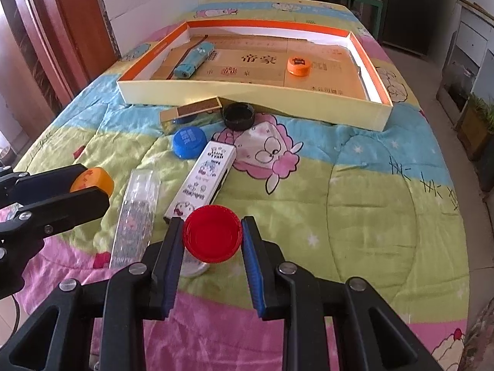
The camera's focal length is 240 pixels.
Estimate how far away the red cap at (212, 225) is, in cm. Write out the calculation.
Actual size ~ 3.0 cm
Endpoints: (212, 204), (212, 263)
Size in the image = 263 - 204 = 59 px
Distance = focal length * actual size / size in the image = 240 * 3.0 / 59 = 12.2 cm
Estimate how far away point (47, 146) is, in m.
0.241
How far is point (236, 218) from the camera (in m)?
0.113
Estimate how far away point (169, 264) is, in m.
0.083
